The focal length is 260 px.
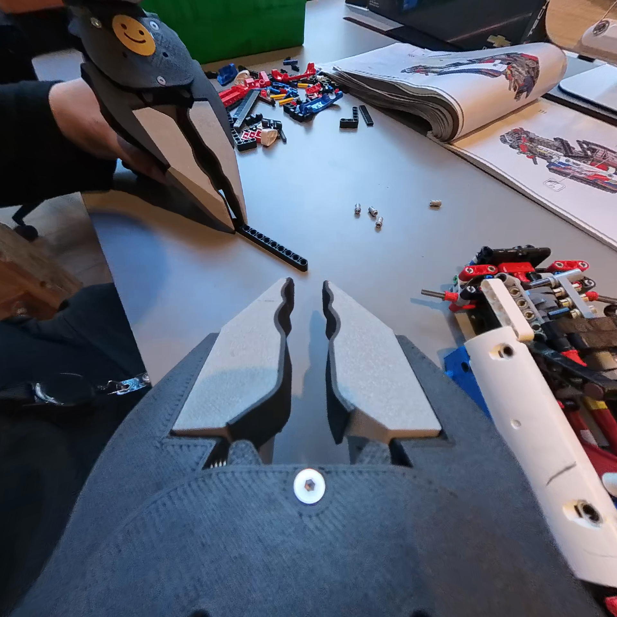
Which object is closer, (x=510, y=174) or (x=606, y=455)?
(x=606, y=455)

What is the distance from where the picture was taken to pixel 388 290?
204 mm

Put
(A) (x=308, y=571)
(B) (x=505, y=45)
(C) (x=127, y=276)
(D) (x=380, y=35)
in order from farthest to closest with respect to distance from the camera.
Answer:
(D) (x=380, y=35), (B) (x=505, y=45), (C) (x=127, y=276), (A) (x=308, y=571)

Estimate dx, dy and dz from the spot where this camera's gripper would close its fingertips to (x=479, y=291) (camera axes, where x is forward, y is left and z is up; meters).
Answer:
(0.016, -0.112, -0.003)

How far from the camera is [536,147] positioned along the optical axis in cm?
28.9

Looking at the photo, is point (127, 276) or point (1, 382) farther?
point (127, 276)

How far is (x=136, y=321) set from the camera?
0.193 metres

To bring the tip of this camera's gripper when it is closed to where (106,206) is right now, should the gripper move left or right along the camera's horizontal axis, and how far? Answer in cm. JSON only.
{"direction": "left", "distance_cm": 20.2}

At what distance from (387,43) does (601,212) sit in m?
0.484

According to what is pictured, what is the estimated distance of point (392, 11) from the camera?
1.749ft

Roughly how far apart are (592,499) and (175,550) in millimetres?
143

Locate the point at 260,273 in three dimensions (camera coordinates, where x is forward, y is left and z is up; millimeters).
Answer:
(214, 39, 29)

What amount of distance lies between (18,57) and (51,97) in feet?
3.389

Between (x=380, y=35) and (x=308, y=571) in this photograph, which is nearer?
(x=308, y=571)

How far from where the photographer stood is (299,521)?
4.5 cm

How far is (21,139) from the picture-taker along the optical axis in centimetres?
22.1

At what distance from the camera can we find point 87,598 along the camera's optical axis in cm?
3.8

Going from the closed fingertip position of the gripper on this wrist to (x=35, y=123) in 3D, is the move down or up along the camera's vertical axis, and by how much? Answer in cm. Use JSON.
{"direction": "up", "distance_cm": 14.2}

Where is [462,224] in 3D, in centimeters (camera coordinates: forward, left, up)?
(23.9, -14.2, 7.7)

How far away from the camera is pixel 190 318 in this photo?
0.194m

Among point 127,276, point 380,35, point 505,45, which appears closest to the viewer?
point 127,276

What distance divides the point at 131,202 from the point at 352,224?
0.732 ft

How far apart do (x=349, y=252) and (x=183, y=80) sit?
0.617 feet

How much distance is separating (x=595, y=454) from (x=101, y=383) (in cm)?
30.6

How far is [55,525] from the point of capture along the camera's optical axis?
0.444ft

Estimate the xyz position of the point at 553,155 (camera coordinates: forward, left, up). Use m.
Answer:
(0.284, -0.269, 0.168)

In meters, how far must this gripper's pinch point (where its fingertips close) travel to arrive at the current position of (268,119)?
0.276
